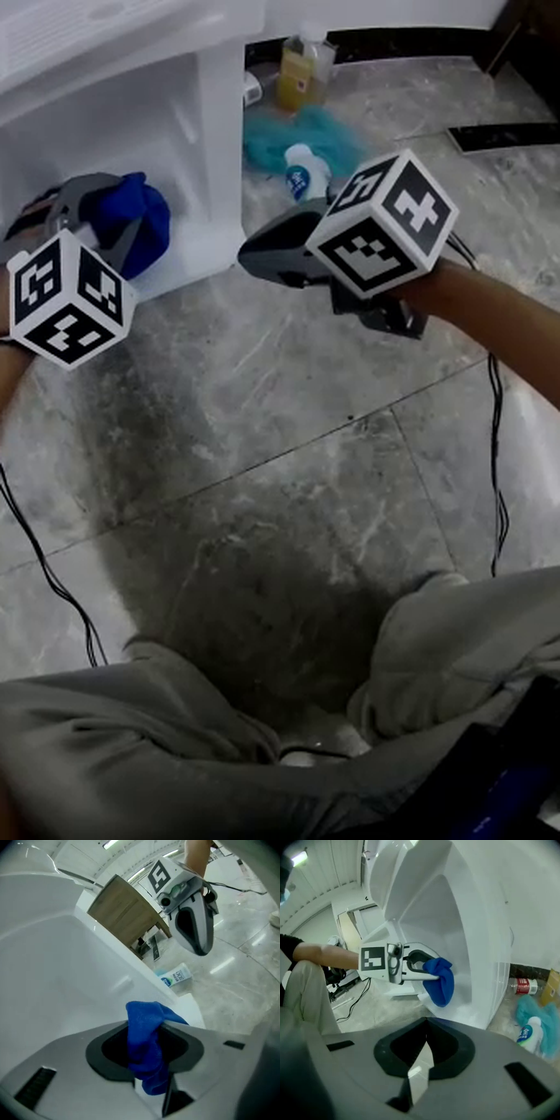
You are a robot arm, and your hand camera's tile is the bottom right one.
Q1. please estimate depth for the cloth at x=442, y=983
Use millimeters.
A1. 198 mm.

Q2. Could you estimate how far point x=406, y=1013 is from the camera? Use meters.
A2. 0.390 m.

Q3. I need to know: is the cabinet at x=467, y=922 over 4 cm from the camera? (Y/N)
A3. Y.

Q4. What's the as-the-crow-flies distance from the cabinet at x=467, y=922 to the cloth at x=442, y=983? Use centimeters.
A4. 14.3 cm.

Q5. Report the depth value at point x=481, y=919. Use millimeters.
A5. 71 mm.

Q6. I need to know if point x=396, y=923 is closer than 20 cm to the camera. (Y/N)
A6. N.

